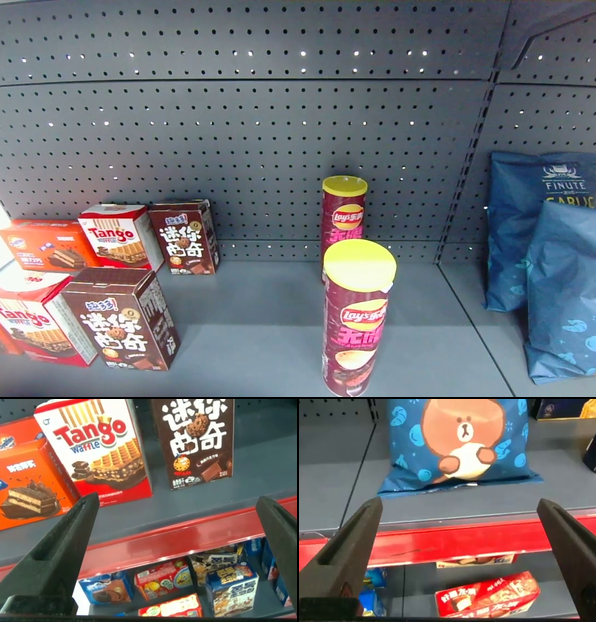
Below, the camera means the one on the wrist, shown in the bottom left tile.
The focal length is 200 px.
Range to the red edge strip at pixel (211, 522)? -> 9.1 in
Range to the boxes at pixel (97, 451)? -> 9.0 in
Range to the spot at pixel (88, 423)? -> 8.4 in
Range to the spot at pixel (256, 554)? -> 22.6 in
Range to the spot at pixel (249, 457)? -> 11.8 in
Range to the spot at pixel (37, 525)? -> 11.3 in
